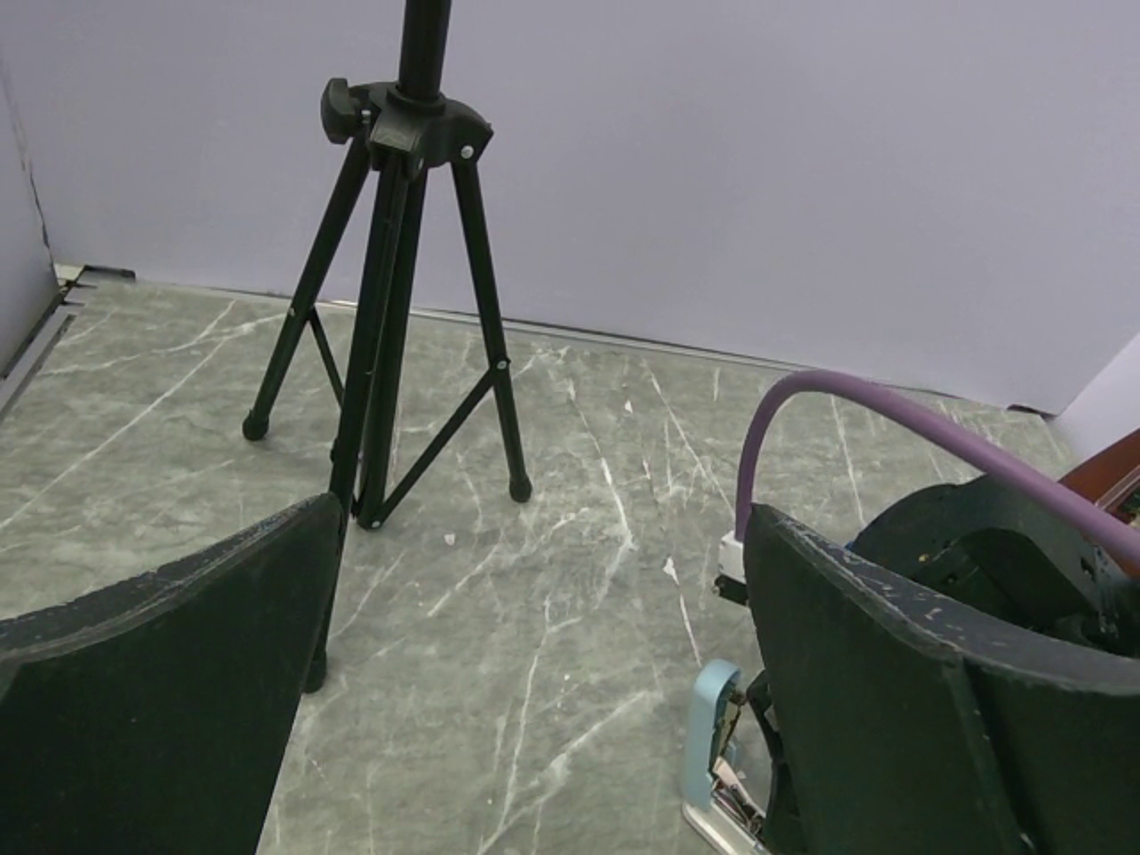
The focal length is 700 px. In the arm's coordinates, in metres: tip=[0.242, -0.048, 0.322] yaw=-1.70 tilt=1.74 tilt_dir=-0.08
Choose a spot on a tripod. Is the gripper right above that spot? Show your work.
Tripod: pixel (401, 129)
Going straight down, the gripper lands: below the image
Offset right in the image ≈ -0.071 m
Offset up in the image ≈ 0.210 m
Image right, in the arm's axes = (cos(yaw), sin(yaw)) = (cos(-1.70), sin(-1.70)) = (-0.129, -0.992)
Image up, in the arm's axes = (-sin(yaw), cos(yaw)) = (0.992, -0.129)
Move = offset right × image right + offset up × image up = -0.071 × (-0.129, -0.992) + 0.210 × (0.992, -0.129) = (0.217, 0.043) m
Goal = tip + move = (0.242, -0.048) + (0.217, 0.043) = (0.459, -0.005) m
Length of the move = √(0.217² + 0.043²) = 0.221 m
Lined up (within 0.02 m)? 0.221 ≥ 0.02, so no
